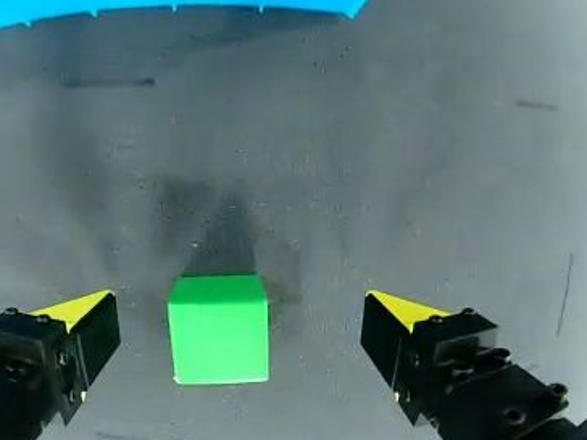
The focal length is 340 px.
the green cube at pixel x=220, y=327 z distance from camera ... 9.1 cm.
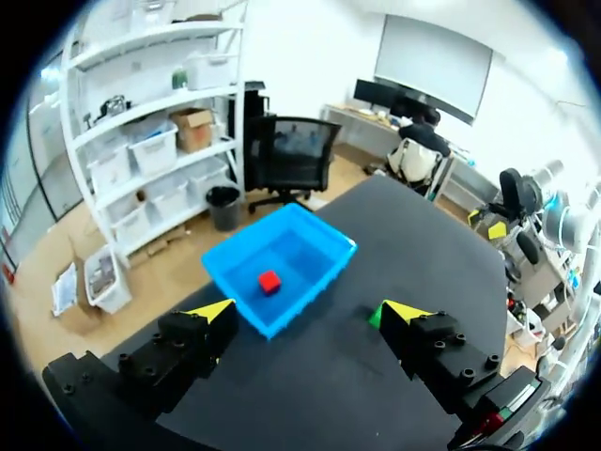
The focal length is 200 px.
the red cube at pixel x=269, y=281 z distance from camera ... 32.2 cm.
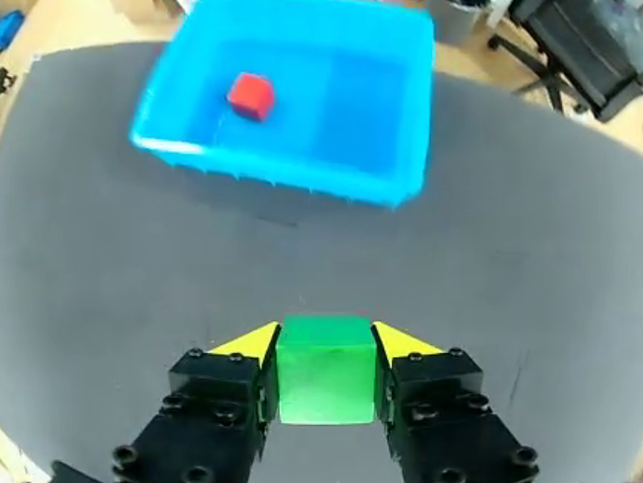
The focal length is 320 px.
pixel x=434, y=171 z distance from camera ... 26.6 cm.
